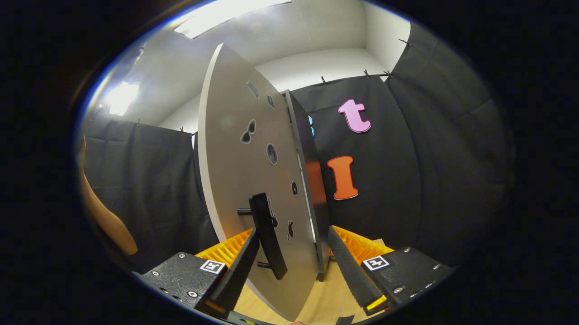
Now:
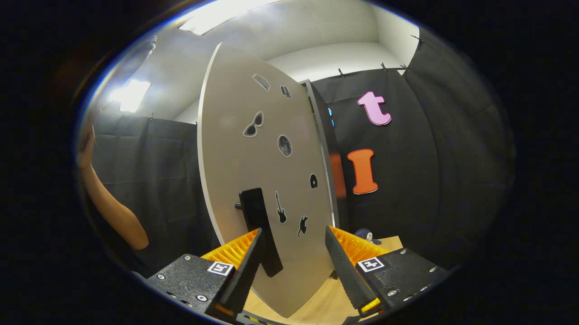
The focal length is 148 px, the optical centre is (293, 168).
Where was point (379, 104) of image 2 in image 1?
[359, 111]
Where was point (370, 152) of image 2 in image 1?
[349, 159]
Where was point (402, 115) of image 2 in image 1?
[382, 122]
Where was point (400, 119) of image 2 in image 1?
[380, 126]
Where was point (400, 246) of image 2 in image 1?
hidden
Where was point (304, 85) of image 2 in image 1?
[284, 95]
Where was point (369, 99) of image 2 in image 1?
[349, 107]
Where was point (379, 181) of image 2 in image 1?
[359, 187]
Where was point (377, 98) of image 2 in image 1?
[358, 106]
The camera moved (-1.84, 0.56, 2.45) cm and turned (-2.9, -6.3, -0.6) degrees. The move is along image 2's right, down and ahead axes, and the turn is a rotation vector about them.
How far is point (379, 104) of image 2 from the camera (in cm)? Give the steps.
Same point in image 1: (359, 111)
Lens distortion: too large to triangulate
Depth by eye ≈ 80.0 cm
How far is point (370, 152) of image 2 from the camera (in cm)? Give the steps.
Same point in image 1: (349, 159)
Lens distortion: too large to triangulate
Depth by eye ≈ 84.8 cm
